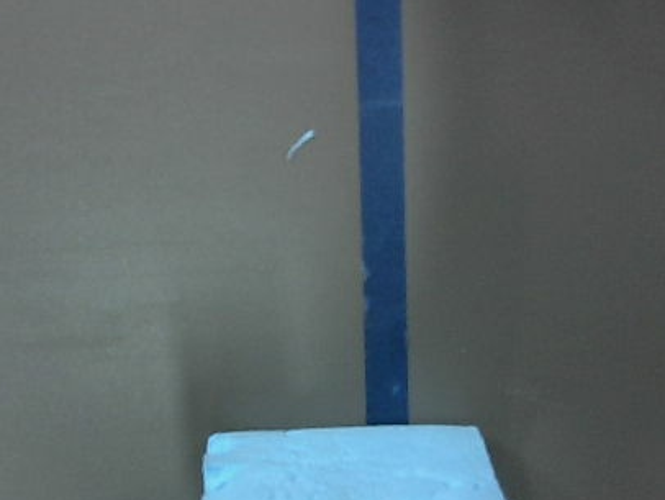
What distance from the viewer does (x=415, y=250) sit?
0.571ft

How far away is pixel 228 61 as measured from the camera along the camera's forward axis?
0.551ft

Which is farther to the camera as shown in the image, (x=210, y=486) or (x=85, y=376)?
(x=85, y=376)

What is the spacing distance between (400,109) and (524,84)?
2.8 cm

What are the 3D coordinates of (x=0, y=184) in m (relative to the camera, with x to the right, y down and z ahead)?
(-0.074, -0.015, 0.168)

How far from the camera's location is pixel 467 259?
17.5 centimetres

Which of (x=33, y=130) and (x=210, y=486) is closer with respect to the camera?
(x=210, y=486)

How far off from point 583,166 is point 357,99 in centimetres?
5.3

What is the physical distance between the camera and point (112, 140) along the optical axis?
0.168 meters

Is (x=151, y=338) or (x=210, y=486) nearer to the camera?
(x=210, y=486)

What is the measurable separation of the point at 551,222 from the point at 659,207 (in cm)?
2.4

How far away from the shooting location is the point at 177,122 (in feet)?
0.553

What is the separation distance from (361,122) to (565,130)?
0.149ft

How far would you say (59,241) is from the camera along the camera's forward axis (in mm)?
170

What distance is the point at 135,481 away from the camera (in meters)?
0.176

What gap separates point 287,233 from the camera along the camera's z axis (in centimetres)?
17.2

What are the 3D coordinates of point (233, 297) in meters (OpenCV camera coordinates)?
(-0.023, 0.011, 0.173)

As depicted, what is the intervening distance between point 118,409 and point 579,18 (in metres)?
0.135

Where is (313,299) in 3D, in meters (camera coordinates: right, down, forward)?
(-0.004, 0.011, 0.174)

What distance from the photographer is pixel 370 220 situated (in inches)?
6.81
